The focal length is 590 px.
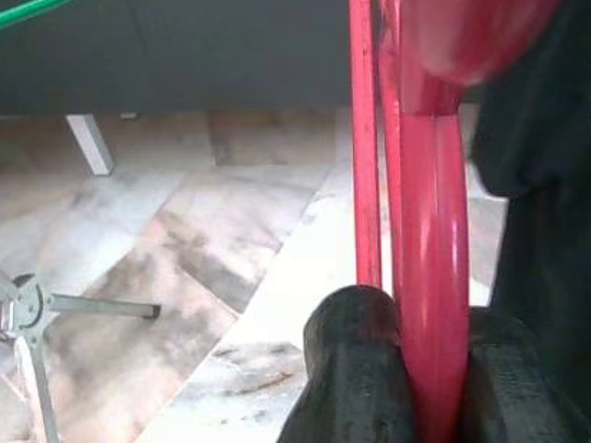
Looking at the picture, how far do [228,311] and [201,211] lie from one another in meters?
0.282

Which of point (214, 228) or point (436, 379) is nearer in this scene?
point (436, 379)

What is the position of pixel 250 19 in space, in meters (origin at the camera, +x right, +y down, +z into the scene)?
(-0.072, -0.332, 1.001)

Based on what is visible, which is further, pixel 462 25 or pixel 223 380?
pixel 223 380

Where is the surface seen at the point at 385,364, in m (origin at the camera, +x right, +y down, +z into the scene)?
(0.011, 0.017, 0.068)

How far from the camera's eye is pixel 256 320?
3.386ft

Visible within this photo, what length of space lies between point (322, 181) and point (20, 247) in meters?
0.628

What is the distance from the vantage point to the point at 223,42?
1.042 meters

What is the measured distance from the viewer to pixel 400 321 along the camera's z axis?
72mm

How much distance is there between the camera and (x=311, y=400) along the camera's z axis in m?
0.065

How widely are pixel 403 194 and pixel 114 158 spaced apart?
4.704ft

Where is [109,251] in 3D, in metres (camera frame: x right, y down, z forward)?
(-0.366, 0.062, 1.209)

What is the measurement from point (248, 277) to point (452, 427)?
1046 mm

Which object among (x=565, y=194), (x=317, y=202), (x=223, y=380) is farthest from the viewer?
(x=317, y=202)

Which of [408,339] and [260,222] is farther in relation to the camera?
[260,222]

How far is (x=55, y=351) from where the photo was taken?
1.049 meters

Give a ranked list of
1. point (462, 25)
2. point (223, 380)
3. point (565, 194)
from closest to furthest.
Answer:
point (462, 25), point (565, 194), point (223, 380)

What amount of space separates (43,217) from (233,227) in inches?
16.59

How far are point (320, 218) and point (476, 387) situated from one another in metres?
1.128

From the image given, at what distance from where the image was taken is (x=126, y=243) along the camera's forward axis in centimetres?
122.0

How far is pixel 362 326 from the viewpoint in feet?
0.248

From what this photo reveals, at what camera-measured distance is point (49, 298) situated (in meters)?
0.795

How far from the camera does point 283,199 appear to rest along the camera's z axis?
4.104 feet
